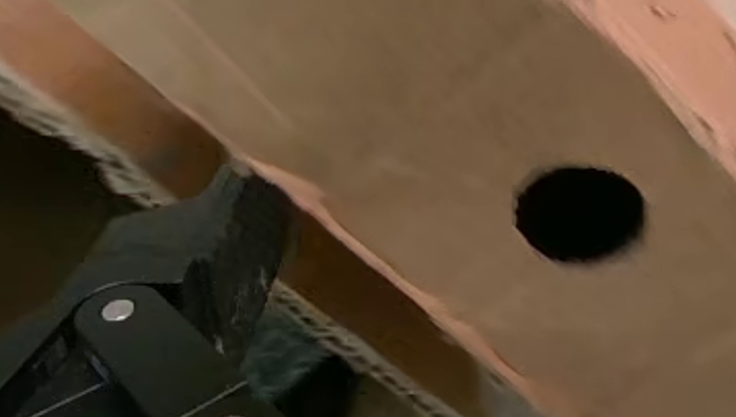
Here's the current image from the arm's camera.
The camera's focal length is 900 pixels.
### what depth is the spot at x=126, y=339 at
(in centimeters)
~10.7 cm.

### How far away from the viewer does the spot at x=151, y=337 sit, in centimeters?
~10.6 cm.

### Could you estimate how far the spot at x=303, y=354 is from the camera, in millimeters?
~417 mm.

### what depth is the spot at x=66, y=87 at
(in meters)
~0.144 m.

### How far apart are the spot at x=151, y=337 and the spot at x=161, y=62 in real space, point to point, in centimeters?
~3.3 cm.

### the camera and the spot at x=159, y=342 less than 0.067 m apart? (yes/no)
No.

